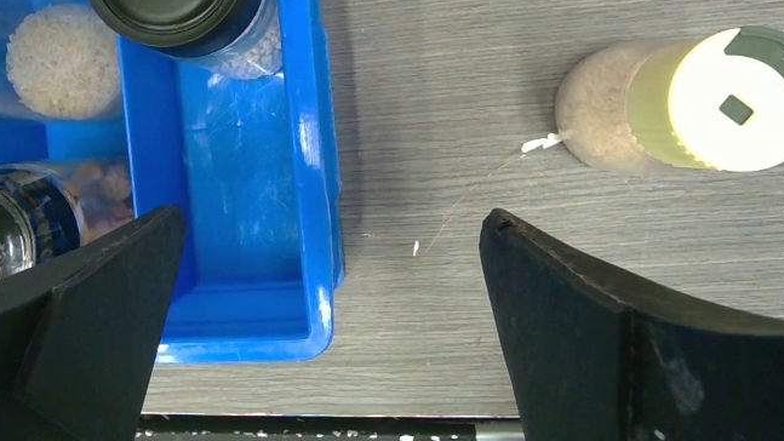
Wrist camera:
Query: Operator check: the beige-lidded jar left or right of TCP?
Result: right
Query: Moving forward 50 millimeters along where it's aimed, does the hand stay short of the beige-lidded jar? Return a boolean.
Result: false
